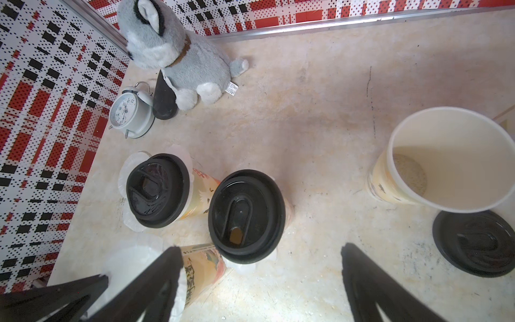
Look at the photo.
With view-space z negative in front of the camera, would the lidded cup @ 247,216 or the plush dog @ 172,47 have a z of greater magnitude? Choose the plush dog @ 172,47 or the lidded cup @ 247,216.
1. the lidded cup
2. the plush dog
2. the plush dog
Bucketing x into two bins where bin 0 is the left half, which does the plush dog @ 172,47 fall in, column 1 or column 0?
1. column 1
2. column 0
2. column 0
